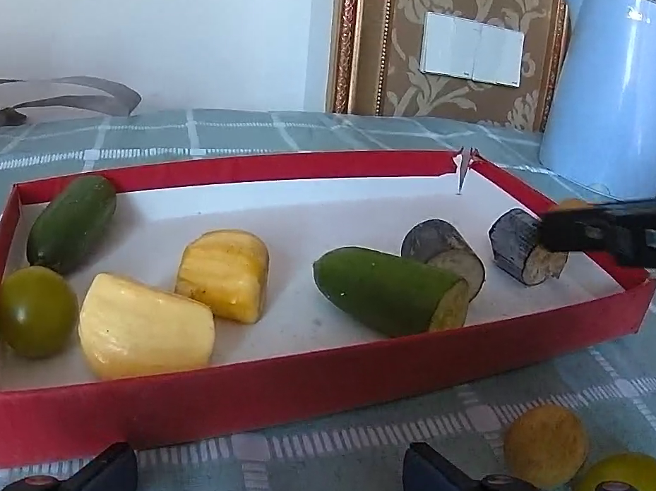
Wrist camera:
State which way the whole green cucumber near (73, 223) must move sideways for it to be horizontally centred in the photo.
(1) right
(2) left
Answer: (1) right
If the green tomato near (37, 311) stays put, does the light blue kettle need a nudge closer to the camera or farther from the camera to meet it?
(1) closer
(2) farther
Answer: (1) closer
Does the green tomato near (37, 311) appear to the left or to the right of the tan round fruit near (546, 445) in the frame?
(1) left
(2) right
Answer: (1) left
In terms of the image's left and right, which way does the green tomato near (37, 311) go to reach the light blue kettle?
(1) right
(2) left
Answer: (1) right
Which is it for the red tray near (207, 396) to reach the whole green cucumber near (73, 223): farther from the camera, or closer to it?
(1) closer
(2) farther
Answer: (2) farther
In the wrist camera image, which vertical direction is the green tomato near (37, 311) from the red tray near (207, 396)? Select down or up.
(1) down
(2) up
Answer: (2) up
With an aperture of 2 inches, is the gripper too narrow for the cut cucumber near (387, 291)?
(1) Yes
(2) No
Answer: (2) No
